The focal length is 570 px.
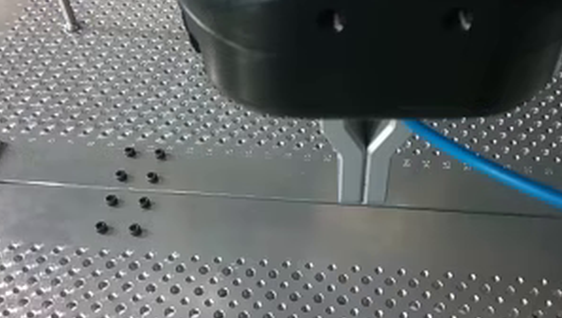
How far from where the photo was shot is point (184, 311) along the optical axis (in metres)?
0.474

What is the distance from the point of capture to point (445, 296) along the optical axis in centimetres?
47.3

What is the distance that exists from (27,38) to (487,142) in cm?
54.4

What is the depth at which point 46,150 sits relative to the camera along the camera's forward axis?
1.944ft

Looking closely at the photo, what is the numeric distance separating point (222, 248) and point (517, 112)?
348mm

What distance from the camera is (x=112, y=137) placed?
1.974ft

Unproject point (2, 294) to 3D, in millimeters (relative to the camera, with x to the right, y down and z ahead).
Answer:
(-228, 111, 491)

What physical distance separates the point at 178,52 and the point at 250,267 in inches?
12.03

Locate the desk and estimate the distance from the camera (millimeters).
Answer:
[197,294], 487 millimeters

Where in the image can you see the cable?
(528, 188)

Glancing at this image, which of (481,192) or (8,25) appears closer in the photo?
(481,192)

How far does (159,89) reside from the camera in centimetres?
64.7

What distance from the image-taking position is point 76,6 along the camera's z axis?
75.0 centimetres

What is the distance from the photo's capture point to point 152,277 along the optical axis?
495 mm

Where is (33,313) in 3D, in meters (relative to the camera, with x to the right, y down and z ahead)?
(-0.200, 0.125, 0.481)

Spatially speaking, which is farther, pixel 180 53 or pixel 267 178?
pixel 180 53

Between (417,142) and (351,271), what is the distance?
0.554 feet

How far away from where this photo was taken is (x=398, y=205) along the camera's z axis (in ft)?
1.753

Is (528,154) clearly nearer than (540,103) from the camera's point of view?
Yes
